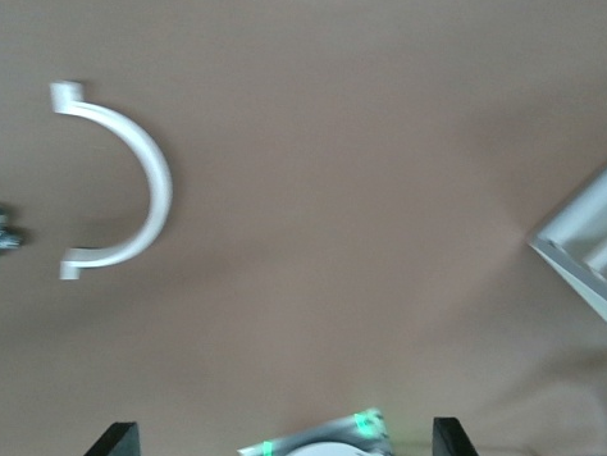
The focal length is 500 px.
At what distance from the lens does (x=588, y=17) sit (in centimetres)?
47.6

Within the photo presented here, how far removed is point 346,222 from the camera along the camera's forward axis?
53.5cm

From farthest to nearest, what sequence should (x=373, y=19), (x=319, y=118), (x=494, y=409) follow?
(x=494, y=409) > (x=319, y=118) > (x=373, y=19)

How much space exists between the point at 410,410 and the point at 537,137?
381 mm

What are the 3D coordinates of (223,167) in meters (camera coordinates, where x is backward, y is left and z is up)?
(-0.498, 0.079, 0.060)

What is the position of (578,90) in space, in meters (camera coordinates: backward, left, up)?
(-0.504, -0.284, 0.142)

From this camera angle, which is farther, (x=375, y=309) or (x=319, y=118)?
(x=375, y=309)

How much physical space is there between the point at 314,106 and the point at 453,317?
0.308 metres

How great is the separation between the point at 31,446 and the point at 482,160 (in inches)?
24.88

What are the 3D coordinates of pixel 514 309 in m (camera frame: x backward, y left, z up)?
(-0.604, -0.262, -0.101)

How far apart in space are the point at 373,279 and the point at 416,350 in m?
0.122

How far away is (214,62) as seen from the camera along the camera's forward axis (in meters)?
0.459

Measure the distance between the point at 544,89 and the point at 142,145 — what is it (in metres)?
0.401

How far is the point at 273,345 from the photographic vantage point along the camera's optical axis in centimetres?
58.8

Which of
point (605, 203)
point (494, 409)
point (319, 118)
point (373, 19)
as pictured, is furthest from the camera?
point (494, 409)

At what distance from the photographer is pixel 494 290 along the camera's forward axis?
59.0 cm

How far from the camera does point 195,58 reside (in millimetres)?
456

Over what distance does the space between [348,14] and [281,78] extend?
8.4 cm

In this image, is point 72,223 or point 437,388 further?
point 437,388

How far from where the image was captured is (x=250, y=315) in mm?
569

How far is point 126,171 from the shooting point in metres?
0.489

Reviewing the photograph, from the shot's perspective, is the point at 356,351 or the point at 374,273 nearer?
the point at 374,273

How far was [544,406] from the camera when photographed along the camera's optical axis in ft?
2.219
